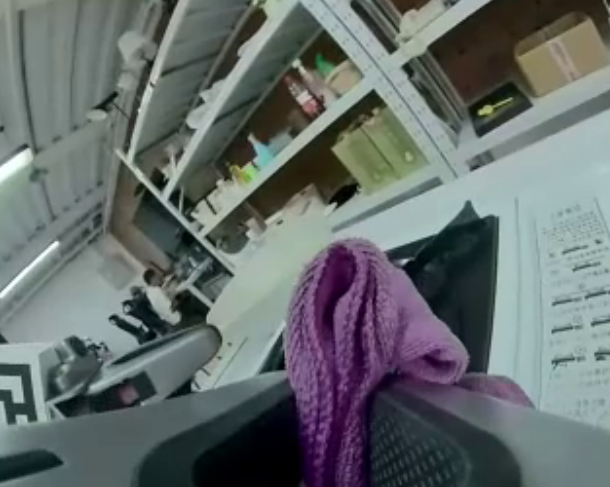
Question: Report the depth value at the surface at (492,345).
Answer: 0.12m.

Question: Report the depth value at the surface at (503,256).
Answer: 0.15m.

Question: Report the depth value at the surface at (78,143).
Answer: 2.85m.

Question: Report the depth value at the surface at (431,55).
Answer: 1.25m.

